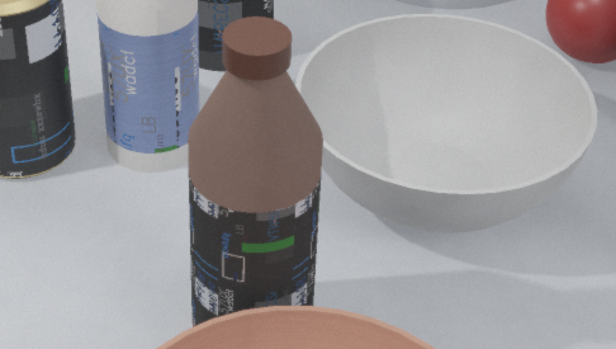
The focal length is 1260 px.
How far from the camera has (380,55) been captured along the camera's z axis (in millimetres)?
777

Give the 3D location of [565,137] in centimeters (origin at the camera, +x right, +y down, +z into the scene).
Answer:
(14.8, -2.1, 73.2)

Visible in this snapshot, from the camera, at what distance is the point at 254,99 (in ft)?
1.780

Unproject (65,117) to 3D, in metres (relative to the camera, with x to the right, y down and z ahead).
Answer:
(-0.143, -0.033, 0.734)

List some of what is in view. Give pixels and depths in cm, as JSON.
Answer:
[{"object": "can", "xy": [10, 62], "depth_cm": 68.3}, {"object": "bottle", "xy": [254, 180], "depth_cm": 55.1}]

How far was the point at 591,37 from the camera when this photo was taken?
2.691 feet

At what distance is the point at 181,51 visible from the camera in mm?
705

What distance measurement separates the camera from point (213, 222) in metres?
0.575

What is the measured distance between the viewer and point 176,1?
0.682 metres

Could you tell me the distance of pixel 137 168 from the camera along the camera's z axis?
749 mm

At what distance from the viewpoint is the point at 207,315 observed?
61.9cm
